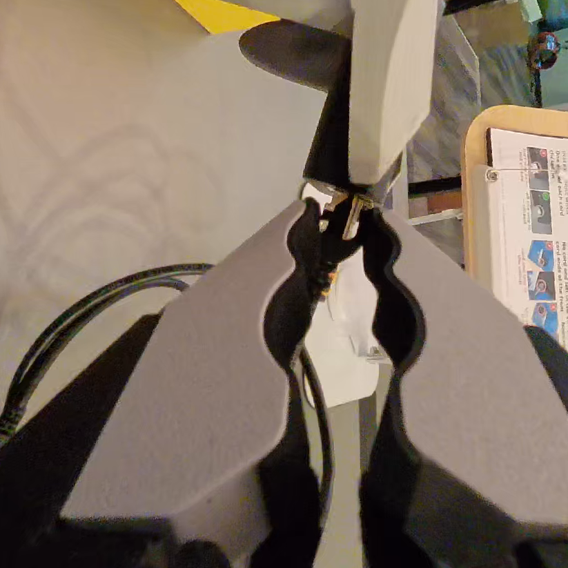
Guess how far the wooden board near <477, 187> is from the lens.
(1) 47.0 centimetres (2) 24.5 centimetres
(1) 47.0 centimetres
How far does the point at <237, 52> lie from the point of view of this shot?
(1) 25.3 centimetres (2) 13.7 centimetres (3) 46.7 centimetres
(3) 46.7 centimetres
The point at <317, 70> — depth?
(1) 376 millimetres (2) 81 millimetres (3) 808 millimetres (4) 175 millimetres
(4) 175 millimetres
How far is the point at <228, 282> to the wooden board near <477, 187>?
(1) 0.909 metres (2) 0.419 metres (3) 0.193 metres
(2) 0.419 metres
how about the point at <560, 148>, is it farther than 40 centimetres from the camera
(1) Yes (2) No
(1) Yes
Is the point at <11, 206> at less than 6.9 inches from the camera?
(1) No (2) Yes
(1) No
